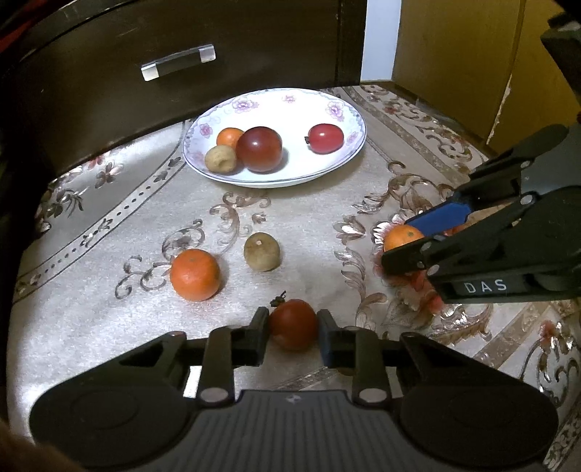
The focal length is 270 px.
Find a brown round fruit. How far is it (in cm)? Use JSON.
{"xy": [262, 251], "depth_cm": 17.4}
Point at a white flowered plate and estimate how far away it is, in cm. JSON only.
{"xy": [276, 183], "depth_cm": 19.1}
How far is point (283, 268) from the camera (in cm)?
18.8
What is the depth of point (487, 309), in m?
0.16
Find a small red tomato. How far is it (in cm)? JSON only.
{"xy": [293, 320], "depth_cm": 13.6}
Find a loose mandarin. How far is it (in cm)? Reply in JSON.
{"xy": [195, 275], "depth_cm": 15.9}
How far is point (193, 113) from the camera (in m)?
0.31
